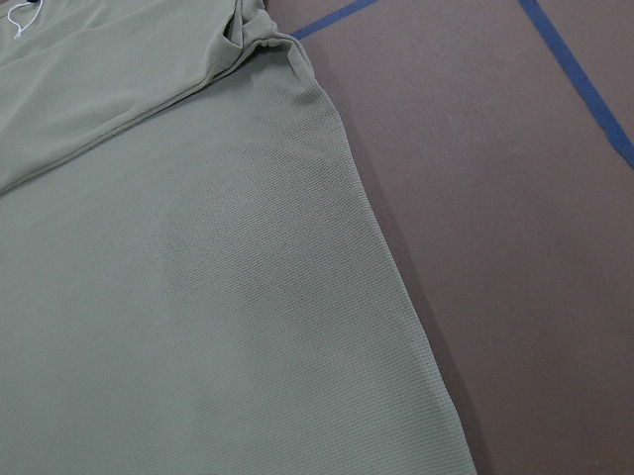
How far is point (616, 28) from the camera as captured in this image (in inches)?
11.34

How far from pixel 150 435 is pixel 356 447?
0.454ft

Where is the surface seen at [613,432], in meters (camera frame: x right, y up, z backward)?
(0.144, -0.096, -0.222)

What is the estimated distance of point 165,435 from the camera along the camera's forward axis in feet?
0.968

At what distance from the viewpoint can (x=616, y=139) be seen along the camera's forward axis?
0.266m

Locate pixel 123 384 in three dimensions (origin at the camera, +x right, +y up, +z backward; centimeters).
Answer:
(-13.5, -10.3, -31.8)

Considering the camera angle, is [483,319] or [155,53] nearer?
[483,319]

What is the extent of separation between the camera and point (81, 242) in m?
0.373

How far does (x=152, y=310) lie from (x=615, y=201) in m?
0.304

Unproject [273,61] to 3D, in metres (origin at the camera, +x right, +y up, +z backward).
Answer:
(-0.036, 0.140, -0.368)

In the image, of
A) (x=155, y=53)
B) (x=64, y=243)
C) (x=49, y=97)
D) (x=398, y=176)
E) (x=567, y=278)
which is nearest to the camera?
(x=567, y=278)

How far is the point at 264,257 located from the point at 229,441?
0.118m

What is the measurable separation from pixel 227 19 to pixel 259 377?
27.8 centimetres

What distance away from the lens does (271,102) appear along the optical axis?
0.356 m

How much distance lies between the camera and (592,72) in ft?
0.930

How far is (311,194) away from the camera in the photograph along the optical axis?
31.8 centimetres

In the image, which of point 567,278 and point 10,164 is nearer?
point 567,278

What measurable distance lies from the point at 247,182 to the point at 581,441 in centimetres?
25.8

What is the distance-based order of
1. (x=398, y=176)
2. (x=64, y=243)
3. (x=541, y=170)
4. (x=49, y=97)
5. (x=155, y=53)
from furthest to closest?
(x=49, y=97), (x=155, y=53), (x=64, y=243), (x=398, y=176), (x=541, y=170)

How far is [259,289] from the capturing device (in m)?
0.308

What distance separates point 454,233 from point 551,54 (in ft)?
0.444

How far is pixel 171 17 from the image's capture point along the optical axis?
0.424 m

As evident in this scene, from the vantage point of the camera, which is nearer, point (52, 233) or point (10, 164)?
point (52, 233)
